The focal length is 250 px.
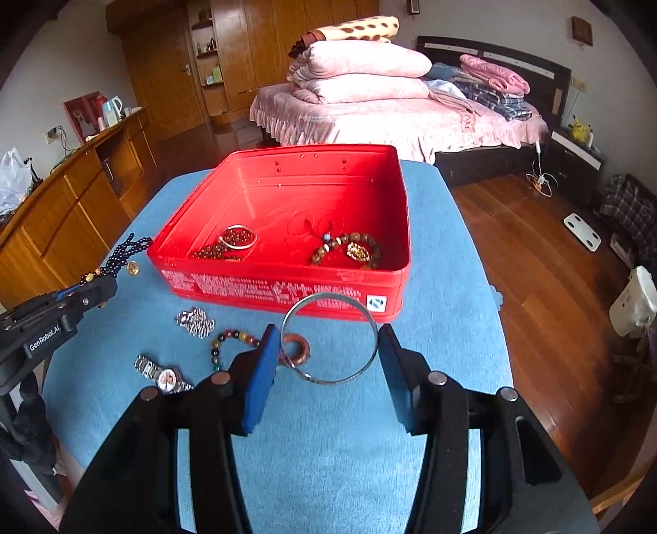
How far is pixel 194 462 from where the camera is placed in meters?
0.041

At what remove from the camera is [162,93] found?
230.8cm

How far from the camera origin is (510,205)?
1154 mm

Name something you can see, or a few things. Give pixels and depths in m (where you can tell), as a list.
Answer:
- wristwatch (162, 376): 0.182 m
- brown bead bracelet (349, 251)
- silver chain (195, 323)
- red tin (283, 288): 0.196 m
- reddish-brown ring (298, 349)
- multicolour bead bracelet (230, 343)

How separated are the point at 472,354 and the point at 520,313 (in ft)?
2.627

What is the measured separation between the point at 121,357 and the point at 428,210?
0.425 meters

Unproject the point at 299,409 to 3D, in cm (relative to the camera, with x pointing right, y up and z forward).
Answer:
(-2.2, -10.6, 17.0)

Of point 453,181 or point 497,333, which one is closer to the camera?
point 497,333

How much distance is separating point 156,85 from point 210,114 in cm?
105.9

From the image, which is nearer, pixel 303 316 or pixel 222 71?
pixel 303 316

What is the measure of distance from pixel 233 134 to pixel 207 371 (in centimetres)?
298.6

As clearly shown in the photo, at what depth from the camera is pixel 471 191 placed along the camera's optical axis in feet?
4.054

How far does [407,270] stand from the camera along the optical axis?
17.0 cm

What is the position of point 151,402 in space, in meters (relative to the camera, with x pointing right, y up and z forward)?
(-0.057, -0.042, 0.057)

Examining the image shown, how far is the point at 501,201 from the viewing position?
1.178 m

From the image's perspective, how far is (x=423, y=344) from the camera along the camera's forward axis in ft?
0.647

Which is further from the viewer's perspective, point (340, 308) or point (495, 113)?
point (495, 113)

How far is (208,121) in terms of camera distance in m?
2.896
